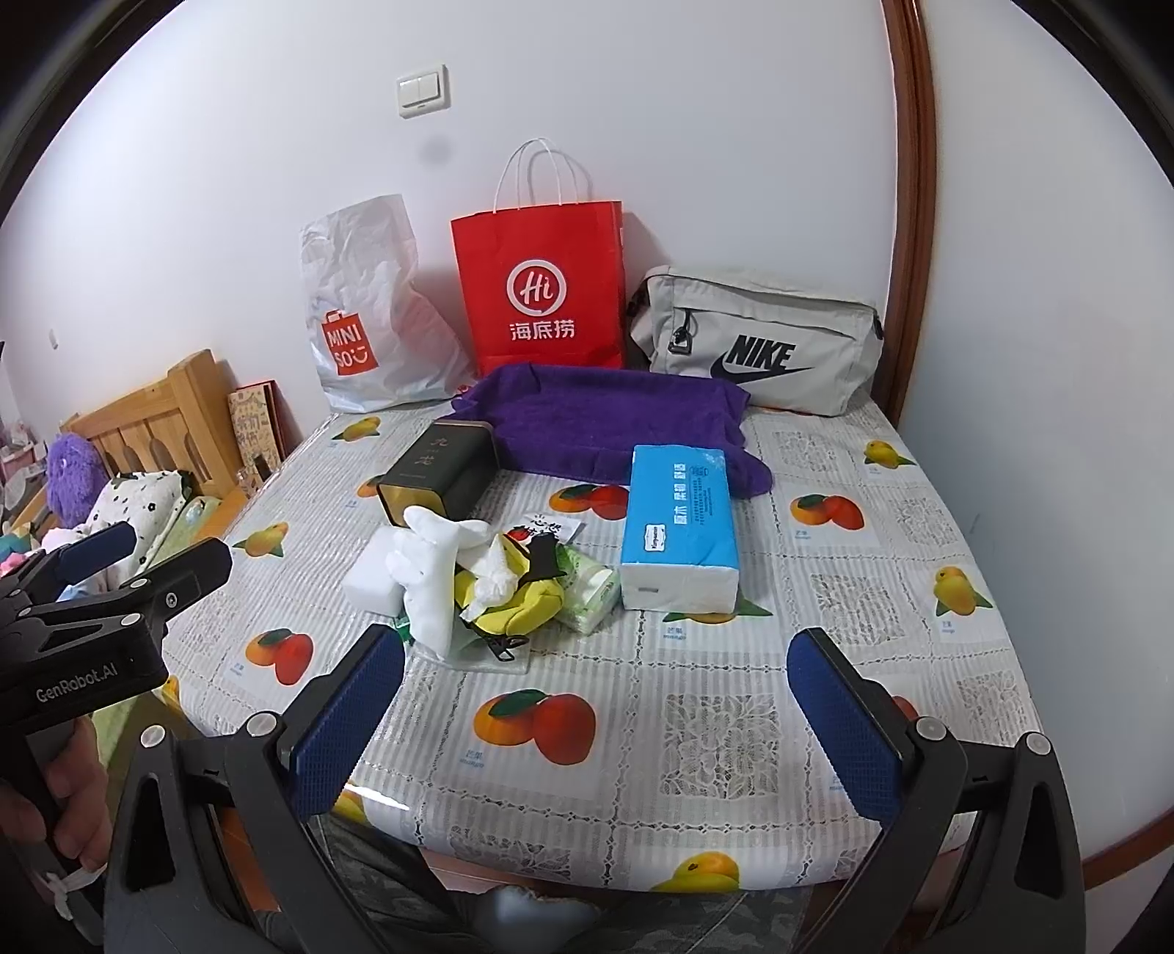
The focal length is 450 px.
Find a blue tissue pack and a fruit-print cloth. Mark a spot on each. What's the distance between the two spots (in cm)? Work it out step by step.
Blue tissue pack: at (679, 558), depth ~ 31.7 cm
Fruit-print cloth: at (703, 756), depth ~ 24.9 cm
Gap in the image plane ~ 12.2 cm
Depth gap = 31.7 - 24.9 = 6.8 cm
Distance = sqrt(gap in the image plane**2 + depth gap**2) = sqrt(12.2**2 + 6.8**2) = 14.0 cm
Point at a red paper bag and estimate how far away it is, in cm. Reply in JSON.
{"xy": [540, 269], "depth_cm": 56.1}
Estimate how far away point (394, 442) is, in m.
0.58
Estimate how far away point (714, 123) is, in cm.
49.4
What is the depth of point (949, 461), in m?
0.56
